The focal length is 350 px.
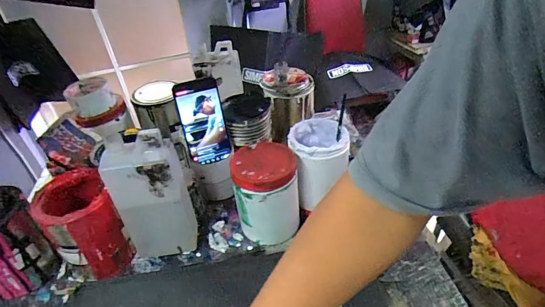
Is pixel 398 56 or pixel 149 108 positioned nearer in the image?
pixel 149 108

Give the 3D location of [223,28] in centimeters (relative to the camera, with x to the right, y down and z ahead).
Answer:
(-26.7, -67.4, 188.1)

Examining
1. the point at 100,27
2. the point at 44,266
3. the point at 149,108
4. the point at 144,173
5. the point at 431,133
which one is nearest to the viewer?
the point at 431,133

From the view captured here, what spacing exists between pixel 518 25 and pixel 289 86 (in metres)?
0.54

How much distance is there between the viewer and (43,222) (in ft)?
1.56

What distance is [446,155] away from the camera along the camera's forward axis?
0.27 m

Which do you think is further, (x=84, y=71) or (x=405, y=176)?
(x=84, y=71)

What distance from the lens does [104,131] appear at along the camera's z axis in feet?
2.16

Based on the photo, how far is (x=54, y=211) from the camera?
486mm

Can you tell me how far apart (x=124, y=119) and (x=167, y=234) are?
0.890 ft

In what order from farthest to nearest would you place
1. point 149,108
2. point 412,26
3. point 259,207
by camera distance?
point 412,26 > point 149,108 > point 259,207

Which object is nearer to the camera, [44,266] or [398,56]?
[44,266]

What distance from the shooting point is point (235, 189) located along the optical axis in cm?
52.3

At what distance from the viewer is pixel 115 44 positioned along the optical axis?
6.363 ft

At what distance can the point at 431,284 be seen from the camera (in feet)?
1.72

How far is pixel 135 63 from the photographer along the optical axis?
6.957 ft

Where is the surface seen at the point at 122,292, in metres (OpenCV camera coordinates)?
(-0.227, 0.211, 0.527)

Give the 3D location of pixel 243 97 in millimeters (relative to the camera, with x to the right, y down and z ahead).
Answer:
(-60, -115, 714)

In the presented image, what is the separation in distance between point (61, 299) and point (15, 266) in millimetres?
85

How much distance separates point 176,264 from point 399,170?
414mm

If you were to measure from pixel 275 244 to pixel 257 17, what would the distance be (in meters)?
1.59

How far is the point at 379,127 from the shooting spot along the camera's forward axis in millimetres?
317
